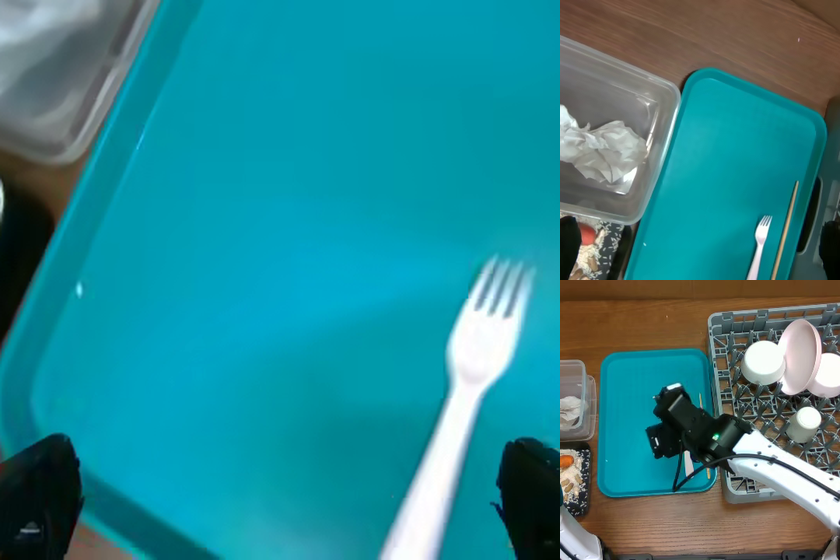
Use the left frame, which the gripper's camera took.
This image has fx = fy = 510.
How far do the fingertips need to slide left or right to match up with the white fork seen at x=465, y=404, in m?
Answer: right: 0.07 m
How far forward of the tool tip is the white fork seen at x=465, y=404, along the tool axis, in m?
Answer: approximately 0.10 m
